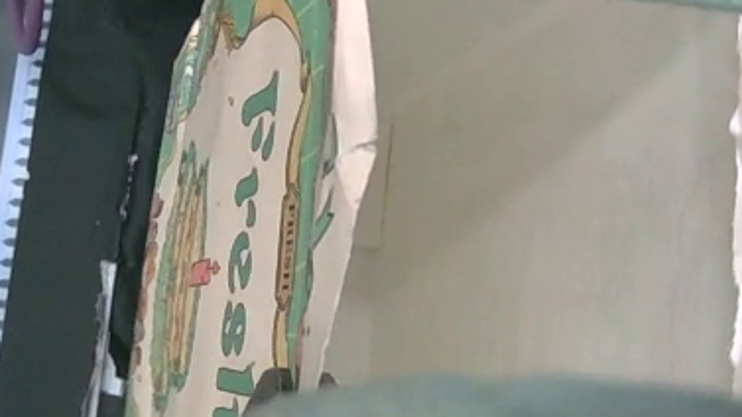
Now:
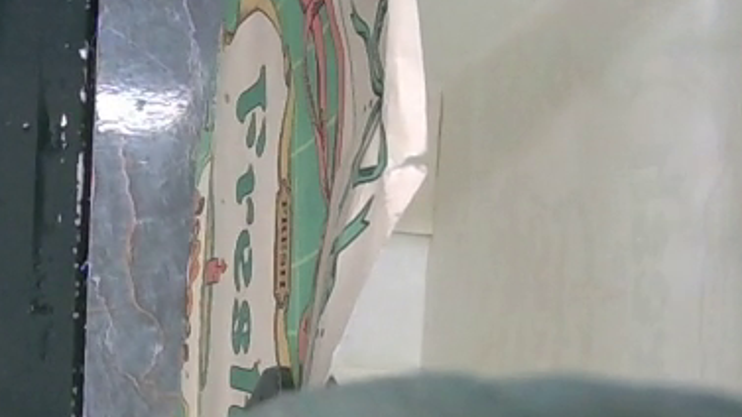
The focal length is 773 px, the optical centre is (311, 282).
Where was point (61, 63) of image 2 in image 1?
hidden
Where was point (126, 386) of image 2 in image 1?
hidden
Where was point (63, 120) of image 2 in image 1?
hidden
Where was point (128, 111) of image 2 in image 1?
hidden
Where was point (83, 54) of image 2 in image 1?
hidden
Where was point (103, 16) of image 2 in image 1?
hidden
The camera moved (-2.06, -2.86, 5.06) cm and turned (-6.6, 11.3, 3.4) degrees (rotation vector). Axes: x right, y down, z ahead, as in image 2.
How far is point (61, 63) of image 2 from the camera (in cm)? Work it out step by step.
Match in image 1: hidden, so can't triangulate
Depth by eye ≈ 33.5 cm
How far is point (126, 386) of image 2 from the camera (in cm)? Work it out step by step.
Match in image 1: hidden, so can't triangulate
Depth by eye ≈ 33.9 cm
